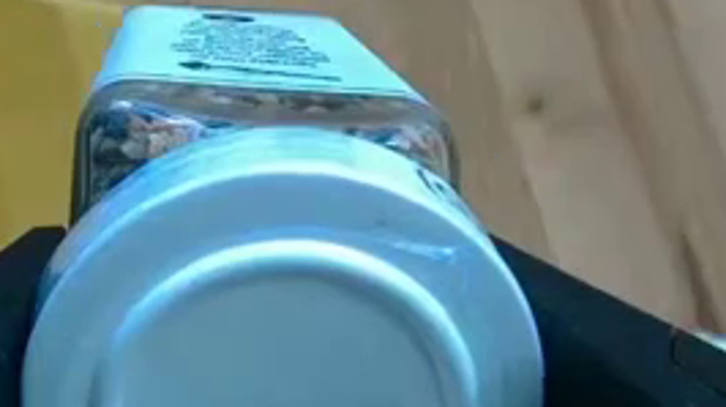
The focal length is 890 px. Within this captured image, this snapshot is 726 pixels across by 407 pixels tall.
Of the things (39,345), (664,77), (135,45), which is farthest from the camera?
(664,77)

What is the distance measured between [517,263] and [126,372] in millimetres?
43

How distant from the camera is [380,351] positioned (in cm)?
8.0

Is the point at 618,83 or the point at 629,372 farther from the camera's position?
the point at 618,83

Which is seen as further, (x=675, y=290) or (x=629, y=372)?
(x=675, y=290)

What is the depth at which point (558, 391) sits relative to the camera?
0.083 m

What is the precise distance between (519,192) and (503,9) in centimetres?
6.1

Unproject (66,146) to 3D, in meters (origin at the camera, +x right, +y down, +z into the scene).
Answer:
(-0.107, -0.020, 0.310)

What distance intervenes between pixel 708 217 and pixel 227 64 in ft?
0.780

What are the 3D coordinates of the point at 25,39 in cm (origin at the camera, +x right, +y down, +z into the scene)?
(-12.1, -5.8, 30.1)

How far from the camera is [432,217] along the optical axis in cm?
7.9

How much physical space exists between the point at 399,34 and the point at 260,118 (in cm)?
21.1

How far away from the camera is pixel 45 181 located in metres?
0.312

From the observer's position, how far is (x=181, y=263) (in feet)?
0.245

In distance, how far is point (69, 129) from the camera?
1.011ft

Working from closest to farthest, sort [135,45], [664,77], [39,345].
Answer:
[39,345] < [135,45] < [664,77]

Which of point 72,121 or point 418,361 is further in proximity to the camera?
point 72,121

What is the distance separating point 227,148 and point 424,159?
0.026m

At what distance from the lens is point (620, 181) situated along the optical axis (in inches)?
12.23

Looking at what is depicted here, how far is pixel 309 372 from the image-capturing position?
0.079 meters

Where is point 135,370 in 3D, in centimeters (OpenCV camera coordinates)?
(-2.0, 1.4, 7.6)

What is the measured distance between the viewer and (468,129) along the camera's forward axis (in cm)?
30.8

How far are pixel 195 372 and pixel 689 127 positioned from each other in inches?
10.25
